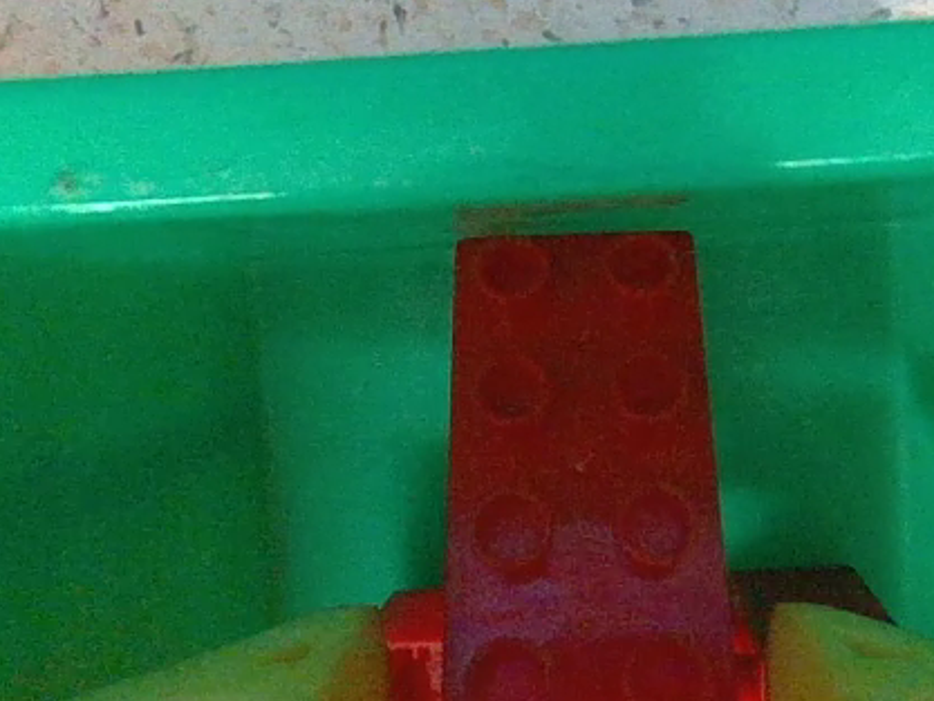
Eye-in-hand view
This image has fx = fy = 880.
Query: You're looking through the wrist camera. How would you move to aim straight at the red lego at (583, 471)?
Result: 0.001 m right, 0.019 m up
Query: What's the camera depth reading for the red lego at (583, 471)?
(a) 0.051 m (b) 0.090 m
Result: (b)
